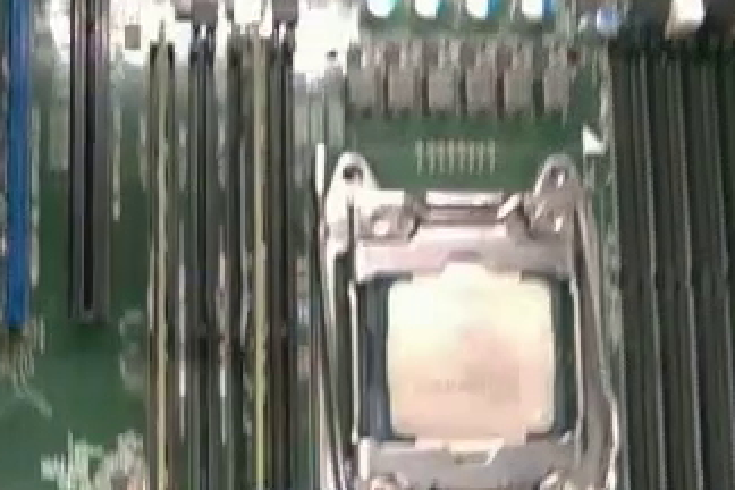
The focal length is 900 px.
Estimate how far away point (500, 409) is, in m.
0.227
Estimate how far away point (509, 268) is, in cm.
23.1
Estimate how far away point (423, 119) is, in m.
0.239
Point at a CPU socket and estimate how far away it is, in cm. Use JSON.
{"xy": [466, 404], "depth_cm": 22.7}
